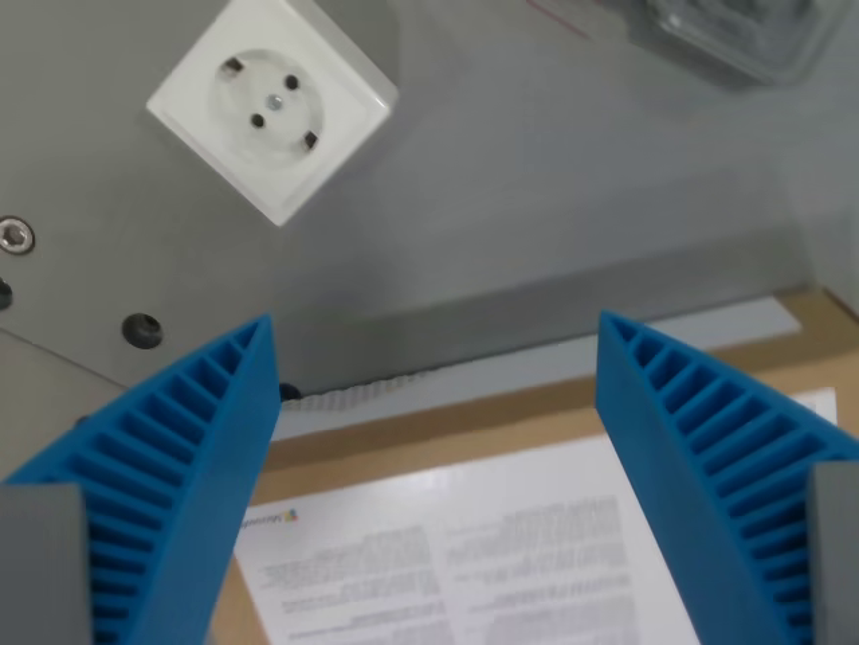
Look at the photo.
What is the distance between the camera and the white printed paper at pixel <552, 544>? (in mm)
342
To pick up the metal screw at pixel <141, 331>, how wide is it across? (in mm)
19
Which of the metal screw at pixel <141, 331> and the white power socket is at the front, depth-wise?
white power socket
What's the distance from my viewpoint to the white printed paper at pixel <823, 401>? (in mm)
316
